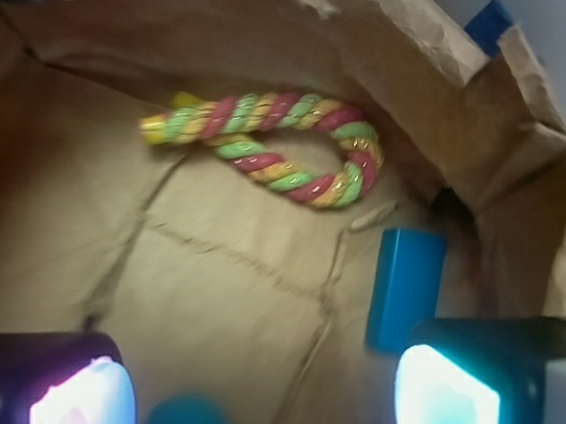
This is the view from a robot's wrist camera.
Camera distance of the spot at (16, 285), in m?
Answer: about 0.159 meters
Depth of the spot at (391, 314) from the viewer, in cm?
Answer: about 18.0 centimeters
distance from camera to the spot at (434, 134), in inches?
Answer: about 5.9 inches
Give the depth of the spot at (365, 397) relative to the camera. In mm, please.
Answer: about 183 millimeters
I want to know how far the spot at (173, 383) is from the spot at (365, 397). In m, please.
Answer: about 0.100 meters
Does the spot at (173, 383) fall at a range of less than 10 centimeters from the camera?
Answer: no
